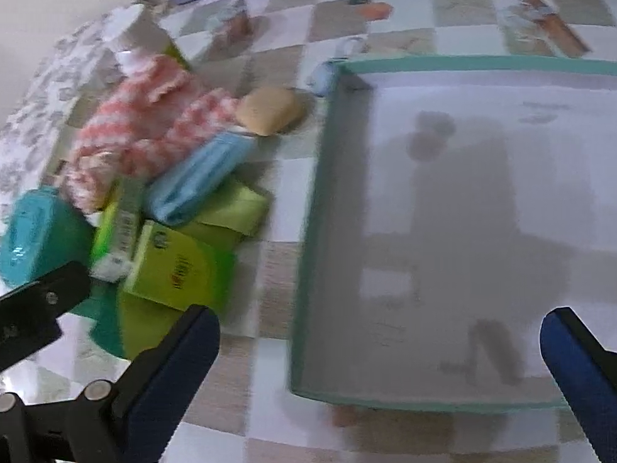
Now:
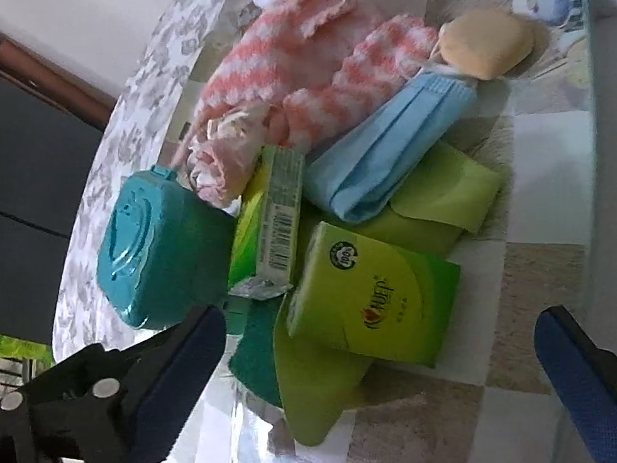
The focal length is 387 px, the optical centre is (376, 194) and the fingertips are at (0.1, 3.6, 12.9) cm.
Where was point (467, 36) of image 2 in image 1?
[255, 106]
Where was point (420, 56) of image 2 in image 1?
[225, 119]
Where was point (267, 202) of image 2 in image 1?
[118, 210]
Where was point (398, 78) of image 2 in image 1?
[210, 134]
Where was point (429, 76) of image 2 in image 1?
[226, 133]
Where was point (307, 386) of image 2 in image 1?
[139, 327]
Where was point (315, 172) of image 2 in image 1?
[149, 193]
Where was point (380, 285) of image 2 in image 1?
[182, 261]
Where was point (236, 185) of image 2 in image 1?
[101, 196]
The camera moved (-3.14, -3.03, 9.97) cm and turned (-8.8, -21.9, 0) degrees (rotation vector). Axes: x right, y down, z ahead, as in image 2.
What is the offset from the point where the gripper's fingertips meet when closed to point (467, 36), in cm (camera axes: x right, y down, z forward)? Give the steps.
Match in image 1: (255, 106)
Lens distortion: too large to triangulate
Depth by eye ≈ 19.5 cm
Right of the camera ≈ 5.0 cm
Down from the camera ≈ -8.7 cm
From the fingertips = (right, down, depth) − fingertips = (5.0, -8.7, 19.5) − (0.1, 3.6, 12.9) = (4.9, -12.3, 6.6) cm
Between the fingers? no
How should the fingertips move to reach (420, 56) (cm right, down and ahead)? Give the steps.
Match in image 1: (225, 119)
Lens distortion: too large to triangulate
Depth by eye ≈ 21.6 cm
Right of the camera ≈ 2.6 cm
Down from the camera ≈ -8.1 cm
From the fingertips = (right, down, depth) − fingertips = (2.6, -8.1, 21.6) − (0.1, 3.6, 12.9) = (2.5, -11.7, 8.7) cm
Between the fingers? no
